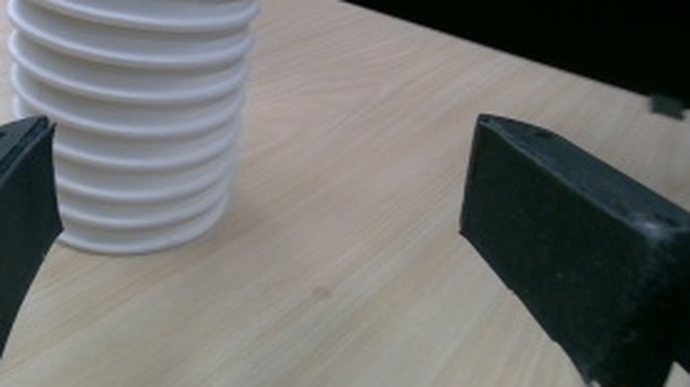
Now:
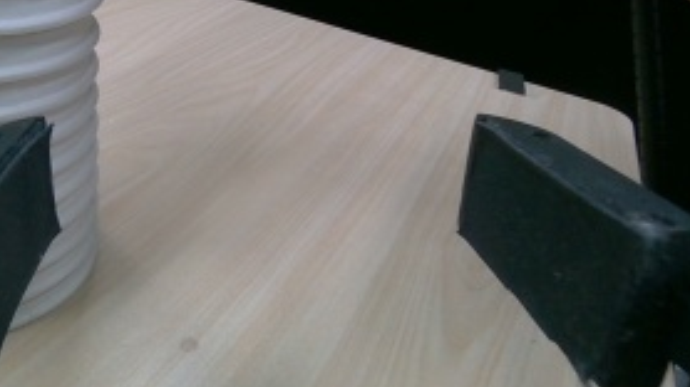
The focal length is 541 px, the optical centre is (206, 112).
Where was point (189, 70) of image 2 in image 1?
[312, 61]
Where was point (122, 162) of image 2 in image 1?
[249, 130]
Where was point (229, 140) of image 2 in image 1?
[354, 124]
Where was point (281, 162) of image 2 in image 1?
[410, 149]
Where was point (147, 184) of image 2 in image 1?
[275, 151]
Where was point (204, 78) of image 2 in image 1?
[327, 69]
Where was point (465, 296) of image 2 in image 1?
hidden
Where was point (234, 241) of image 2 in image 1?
[364, 211]
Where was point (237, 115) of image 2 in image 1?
[361, 104]
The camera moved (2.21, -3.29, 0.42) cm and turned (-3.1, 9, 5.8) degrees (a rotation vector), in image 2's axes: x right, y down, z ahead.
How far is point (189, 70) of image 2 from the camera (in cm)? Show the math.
In image 1: (312, 61)
Lens distortion: small
With the camera's turn undone = (312, 61) rotated by (3.1, -9, -5.8) degrees = (219, 26)
Disparity in y = 26 - 70 = -44 px
Pixels from centre = 26 - 112 = -86 px
Depth = (focal length × move down - pixels from centre × move ahead) / disparity = (541 × (-3.29) - (-86) × 0.42) / (-44) = (-1779.89 - (-36.12)) / (-44) = -1743.77 / (-44) = 39.6 cm
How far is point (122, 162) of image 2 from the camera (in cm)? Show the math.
In image 1: (249, 130)
Lens distortion: small
With the camera's turn undone = (249, 130) rotated by (3.1, -9, -5.8) degrees = (164, 101)
Disparity in y = 101 - 162 = -61 px
Pixels from centre = 101 - 112 = -11 px
Depth = (focal length × move down - pixels from centre × move ahead) / disparity = (541 × (-3.29) - (-11) × 0.42) / (-61) = (-1779.89 - (-4.62)) / (-61) = -1775.27 / (-61) = 29.1 cm
